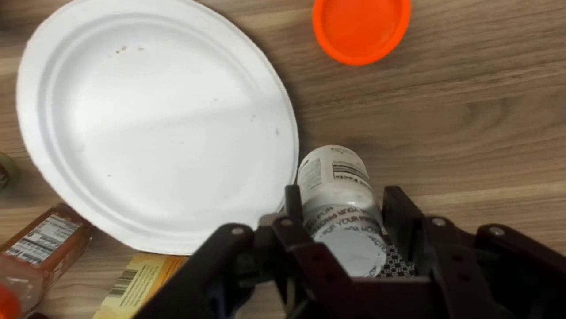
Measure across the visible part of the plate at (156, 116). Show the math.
Real size ≈ 22.3 cm
Edges: (20, 127), (296, 127)
Size in pixels = 296 - 20 = 276 px
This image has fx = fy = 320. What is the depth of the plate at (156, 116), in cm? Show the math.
Depth = focal length · real size / size in pixels = 320 · 22.3 / 276 = 25.9 cm
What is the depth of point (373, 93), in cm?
24.4
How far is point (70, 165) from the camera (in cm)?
28.2
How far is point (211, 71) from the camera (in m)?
0.246
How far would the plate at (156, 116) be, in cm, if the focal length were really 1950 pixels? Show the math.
Depth = focal length · real size / size in pixels = 1950 · 22.3 / 276 = 157.6 cm
